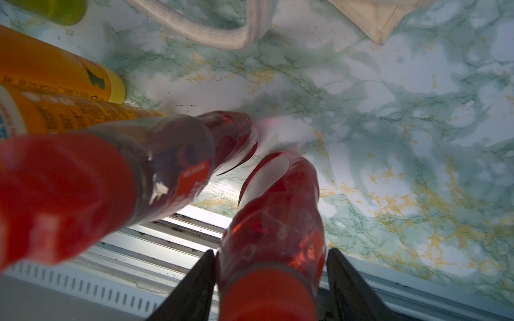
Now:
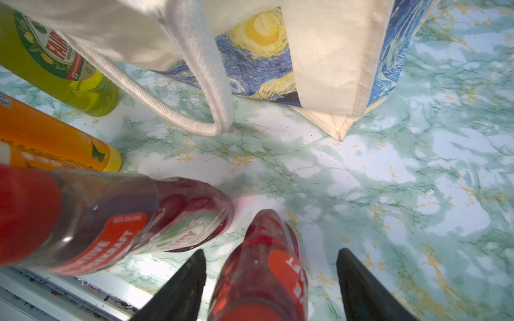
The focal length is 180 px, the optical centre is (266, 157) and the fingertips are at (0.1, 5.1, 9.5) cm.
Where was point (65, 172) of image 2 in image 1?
[108, 127]
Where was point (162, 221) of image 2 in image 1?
[218, 164]
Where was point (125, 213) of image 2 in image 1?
[190, 164]
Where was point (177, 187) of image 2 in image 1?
[219, 125]
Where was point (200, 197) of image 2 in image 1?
[243, 132]
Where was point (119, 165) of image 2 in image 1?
[124, 91]
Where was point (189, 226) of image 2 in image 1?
[234, 158]
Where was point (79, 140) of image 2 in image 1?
[68, 63]
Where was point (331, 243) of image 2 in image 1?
[357, 159]
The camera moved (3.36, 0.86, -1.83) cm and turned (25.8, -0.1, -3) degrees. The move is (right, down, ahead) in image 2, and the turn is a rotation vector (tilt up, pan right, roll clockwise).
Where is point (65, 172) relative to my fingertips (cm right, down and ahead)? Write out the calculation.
Same point in image 1: (108, 127)
Lens distortion: small
With the camera's turn undone = (108, 127) rotated by (-25.8, 0.1, 3) degrees = (105, 201)
Disparity in x = 105 − 65 = 40 px
Pixels from centre = 105 − 266 = -161 px
Depth = (focal length × move right − pixels from centre × move ahead) / disparity = (180 × 3.36 − (-161) × (-1.83)) / 40 = (604.8 − 294.63) / 40 = 310.17 / 40 = 7.8 cm
Right of the camera = (x − centre x) × depth / focal length = (65 − 266) × 7.8 / 180 = -8.7 cm
Down from the camera = (y − centre y) × depth / focal length = (172 − 157) × 7.8 / 180 = 0.7 cm
Offset = (right, down, depth) − fingertips = (-8.7, 0.7, 7.8) − (0.1, 5.1, 9.5) = (-8.8, -4.4, -1.7) cm
Between the fingers? no
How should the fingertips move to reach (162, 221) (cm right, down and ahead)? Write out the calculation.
Same point in image 1: (218, 164)
Lens distortion: small
With the camera's turn undone = (218, 164) rotated by (-25.8, 0.1, 3) degrees = (210, 250)
Disparity in x = 210 − 162 = 48 px
Pixels from centre = 210 − 266 = -56 px
Depth = (focal length × move right − pixels from centre × move ahead) / disparity = (180 × 3.36 − (-56) × (-1.83)) / 48 = (604.8 − 102.48) / 48 = 502.32 / 48 = 10.5 cm
Right of the camera ≈ -6.2 cm
Down from the camera ≈ 3.5 cm
Offset = (right, down, depth) − fingertips = (-6.2, 3.5, 10.5) − (0.1, 5.1, 9.5) = (-6.3, -1.6, 1.0) cm
Between the fingers? no
